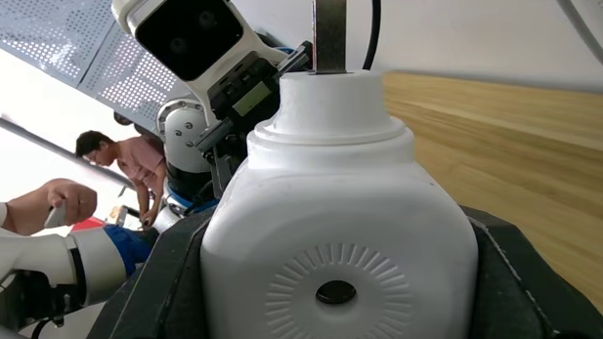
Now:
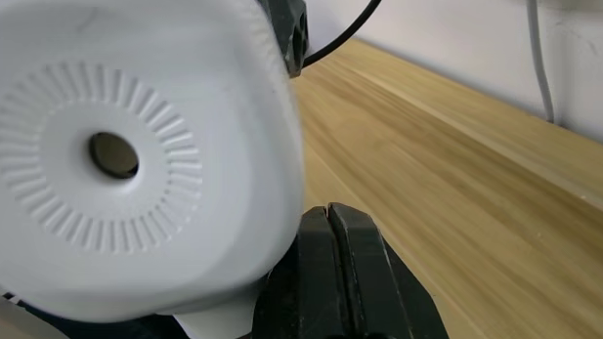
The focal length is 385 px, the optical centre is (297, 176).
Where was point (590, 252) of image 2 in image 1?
out of view
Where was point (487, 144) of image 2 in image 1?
[565, 140]
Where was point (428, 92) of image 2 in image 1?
[486, 103]
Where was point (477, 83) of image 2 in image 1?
[535, 79]
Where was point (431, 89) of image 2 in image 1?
[488, 99]
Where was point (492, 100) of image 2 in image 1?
[556, 92]
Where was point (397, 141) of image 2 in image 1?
[468, 161]
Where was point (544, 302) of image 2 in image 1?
out of view
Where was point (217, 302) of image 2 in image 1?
on the gripper
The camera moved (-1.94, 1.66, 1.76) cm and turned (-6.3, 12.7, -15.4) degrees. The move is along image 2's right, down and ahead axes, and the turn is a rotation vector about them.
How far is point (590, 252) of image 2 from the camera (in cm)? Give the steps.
Match in image 1: out of view, so can't triangulate
Depth by eye ≈ 30.6 cm
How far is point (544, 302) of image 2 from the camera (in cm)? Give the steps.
Match in image 1: out of view, so can't triangulate
Depth by eye ≈ 29.9 cm
